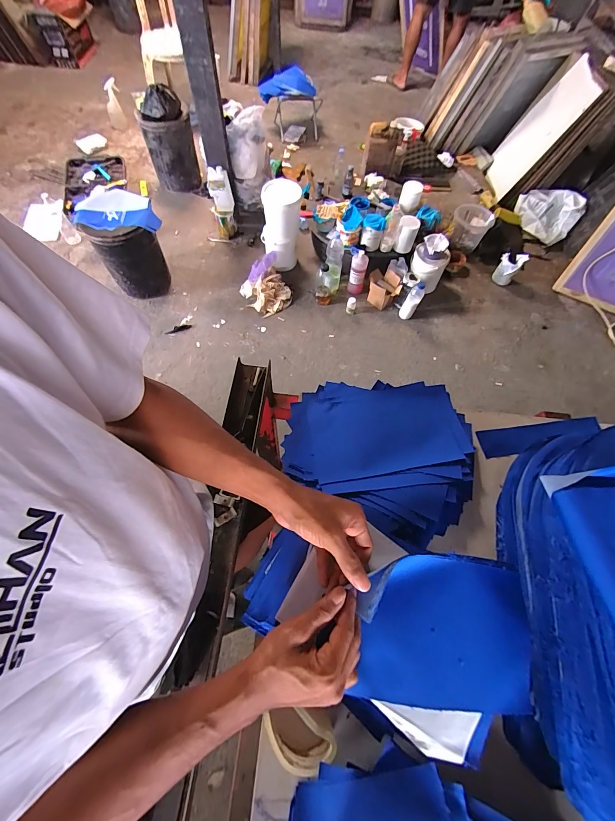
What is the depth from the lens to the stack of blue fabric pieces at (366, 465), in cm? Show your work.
Edges: (283, 467), (473, 467)
Physical size across the view: about 34.6 cm
Apparent size = 473 - 283 = 190 px
Focal length: about 330 px
Depth = focal length * physical size / apparent size = 330 * 34.6 / 190 = 60.1 cm
